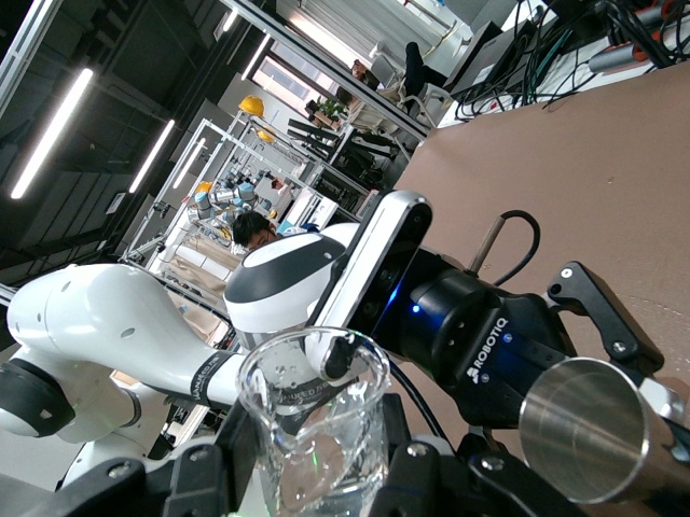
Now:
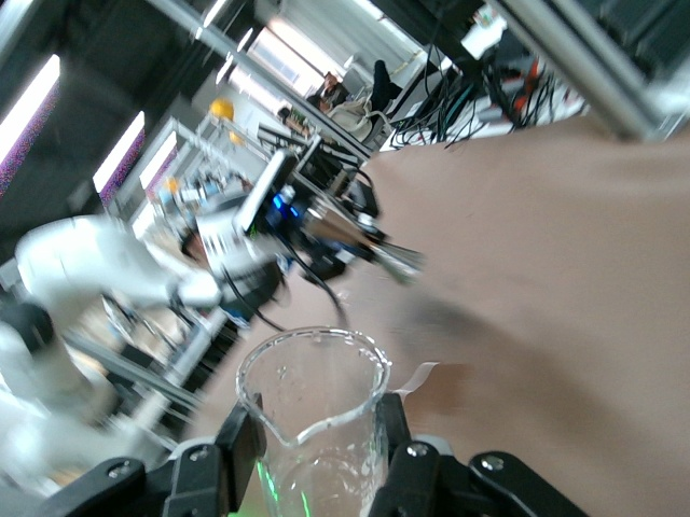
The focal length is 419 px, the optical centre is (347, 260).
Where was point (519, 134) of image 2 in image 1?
[666, 71]
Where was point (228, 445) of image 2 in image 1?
on the gripper
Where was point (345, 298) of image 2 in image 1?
hidden
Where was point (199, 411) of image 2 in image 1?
hidden
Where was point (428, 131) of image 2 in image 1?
[507, 96]
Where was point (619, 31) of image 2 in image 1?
out of view
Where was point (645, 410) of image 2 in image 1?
out of view
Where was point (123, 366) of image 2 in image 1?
hidden
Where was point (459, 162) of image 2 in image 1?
[569, 120]
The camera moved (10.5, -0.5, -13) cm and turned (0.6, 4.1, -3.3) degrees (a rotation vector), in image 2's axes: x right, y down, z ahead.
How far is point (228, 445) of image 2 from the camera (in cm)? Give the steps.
Same point in image 1: it moves with the camera, so can't triangulate
Depth by eye ≈ 12.2 cm
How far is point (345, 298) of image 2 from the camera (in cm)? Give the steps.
Same point in image 1: hidden, so can't triangulate
Depth by eye ≈ 94.0 cm
